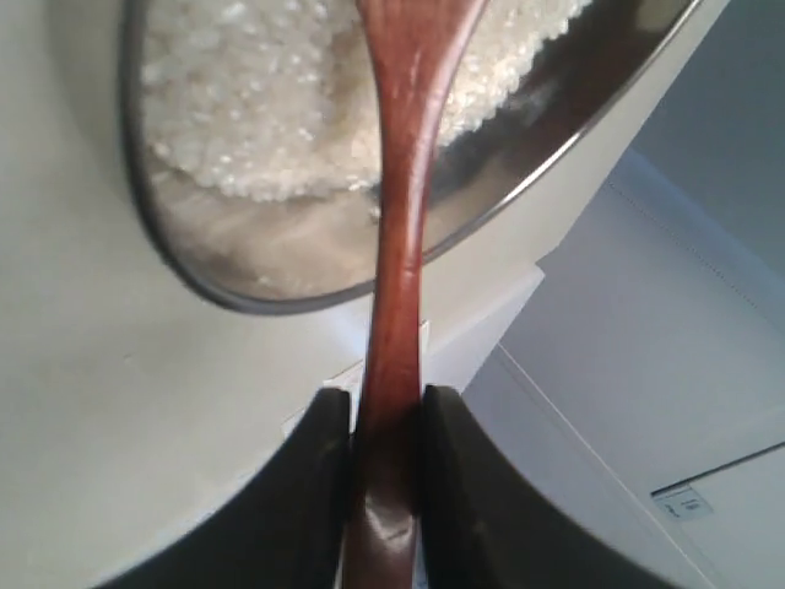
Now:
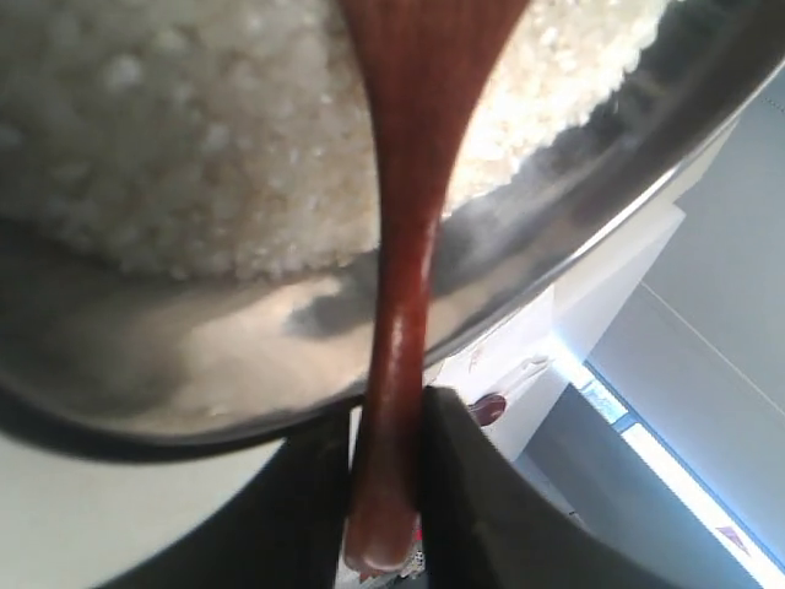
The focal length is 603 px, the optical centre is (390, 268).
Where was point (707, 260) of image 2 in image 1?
[557, 328]
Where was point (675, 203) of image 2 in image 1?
[536, 263]
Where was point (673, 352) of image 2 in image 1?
[524, 415]
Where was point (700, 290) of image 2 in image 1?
[551, 356]
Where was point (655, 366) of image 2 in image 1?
[508, 428]
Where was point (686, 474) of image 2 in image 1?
hidden
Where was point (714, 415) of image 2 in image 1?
[556, 477]
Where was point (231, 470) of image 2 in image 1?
[92, 468]
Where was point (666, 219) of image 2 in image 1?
[530, 275]
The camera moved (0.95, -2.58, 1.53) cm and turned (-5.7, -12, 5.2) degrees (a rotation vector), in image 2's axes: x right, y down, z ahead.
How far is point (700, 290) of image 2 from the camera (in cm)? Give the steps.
In image 1: (551, 356)
Lens distortion: small
With the camera's turn undone = (551, 356) rotated by (5.7, 12, -5.2) degrees = (700, 278)
Parallax in y = 278 − 290 = -12 px
Pixels from centre = 278 − 268 = 10 px
Depth = (focal length × move down − pixels from centre × move ahead) / parallax = (603 × (-2.58) − 10 × 1.53) / (-12) = (-1555.74 − 15.3) / (-12) = -1571.04 / (-12) = 130.9 cm
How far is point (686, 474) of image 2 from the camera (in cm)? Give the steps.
In image 1: hidden, so can't triangulate
Estimated depth ≈ 222.4 cm
